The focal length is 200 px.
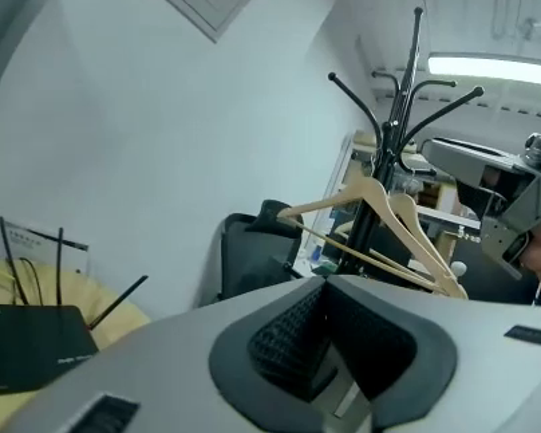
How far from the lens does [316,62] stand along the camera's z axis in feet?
3.660

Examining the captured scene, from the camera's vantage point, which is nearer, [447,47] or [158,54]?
[158,54]

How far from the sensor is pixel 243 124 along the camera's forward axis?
2.644 ft

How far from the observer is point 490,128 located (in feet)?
4.037

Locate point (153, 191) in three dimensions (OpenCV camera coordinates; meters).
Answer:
(-0.403, -0.071, 0.683)

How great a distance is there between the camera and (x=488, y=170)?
112 millimetres

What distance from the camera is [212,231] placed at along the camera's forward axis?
3.006ft

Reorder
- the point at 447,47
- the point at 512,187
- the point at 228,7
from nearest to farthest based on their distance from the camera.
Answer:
the point at 512,187
the point at 228,7
the point at 447,47

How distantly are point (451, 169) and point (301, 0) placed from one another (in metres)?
1.158

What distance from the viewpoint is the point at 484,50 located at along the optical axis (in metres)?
0.692

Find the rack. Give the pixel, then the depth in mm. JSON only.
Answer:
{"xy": [402, 119], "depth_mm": 371}

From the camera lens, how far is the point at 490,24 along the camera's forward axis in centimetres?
46.1

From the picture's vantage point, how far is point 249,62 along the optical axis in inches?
27.13

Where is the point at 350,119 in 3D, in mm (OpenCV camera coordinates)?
(757, -938, 1709)

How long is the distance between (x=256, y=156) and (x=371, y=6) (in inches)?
66.28

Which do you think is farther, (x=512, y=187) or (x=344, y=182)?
(x=344, y=182)

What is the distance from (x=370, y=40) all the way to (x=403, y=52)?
0.378 meters

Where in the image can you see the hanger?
(364, 201)

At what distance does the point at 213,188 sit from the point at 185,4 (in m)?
0.682
